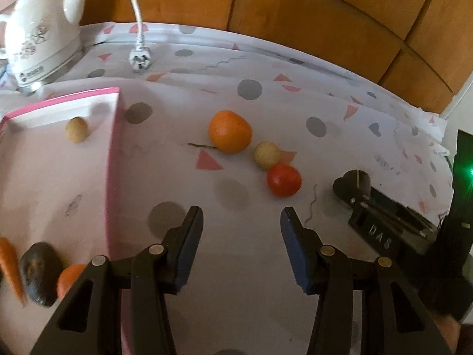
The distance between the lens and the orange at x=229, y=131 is 17.0 cm.
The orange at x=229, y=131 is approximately 4.0 cm in width.
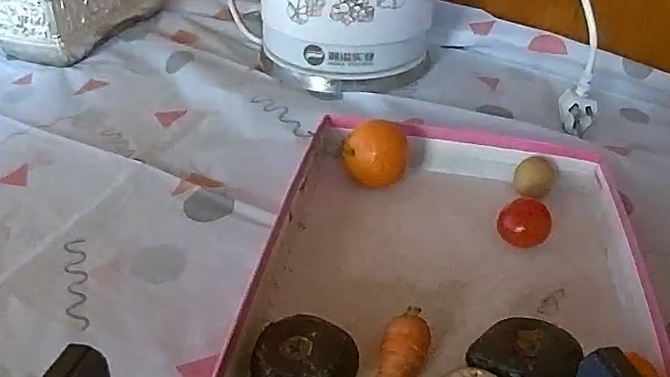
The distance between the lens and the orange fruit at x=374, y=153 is 32.5 cm.
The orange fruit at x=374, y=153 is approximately 3.9 cm in width.
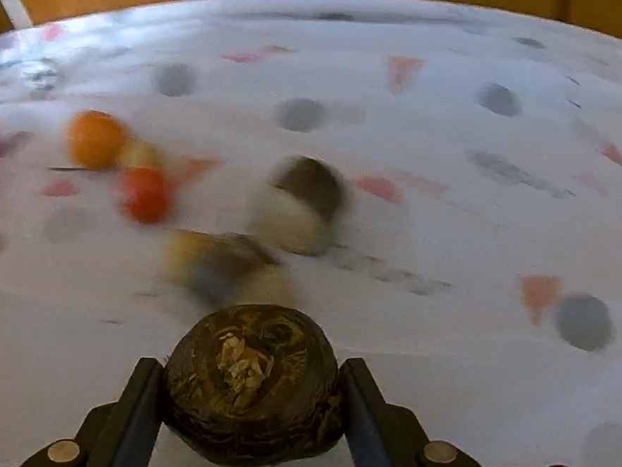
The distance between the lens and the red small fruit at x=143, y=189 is 20.4 cm.
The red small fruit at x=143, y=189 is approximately 2.7 cm in width.
